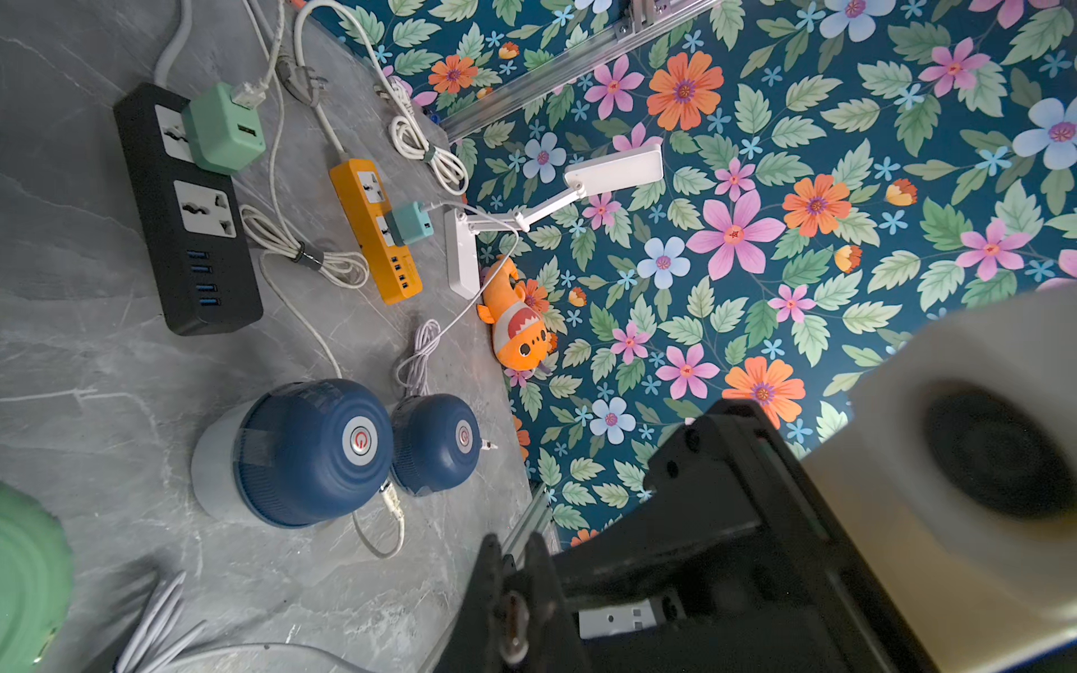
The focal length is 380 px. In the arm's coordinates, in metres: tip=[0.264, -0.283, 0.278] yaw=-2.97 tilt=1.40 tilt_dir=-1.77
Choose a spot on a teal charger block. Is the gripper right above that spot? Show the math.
Teal charger block: at (226, 138)
Going straight down, the gripper lands at: (33, 610)
Offset right in the image ≈ -0.079 m (as if seen from straight overhead; perspective puts the point's pixel right of the landing spot)
Offset up in the image ≈ 0.238 m
Image right, in the arm's axes = (cos(yaw), sin(yaw)) = (cos(-2.97), sin(-2.97)) = (-0.985, -0.171)
Image up, in the arm's axes = (-sin(yaw), cos(yaw)) = (0.171, -0.985)
Move = offset right * image right + offset up * image up = -0.079 * (-0.985, -0.171) + 0.238 * (0.171, -0.985) = (0.119, -0.221) m
Target = tip + move = (0.264, -0.283) + (0.119, -0.221) = (0.383, -0.504) m
Length of the move = sqrt(0.119^2 + (-0.221)^2) = 0.251 m
Lined up (within 0.02 m)? 0.251 >= 0.02, so no
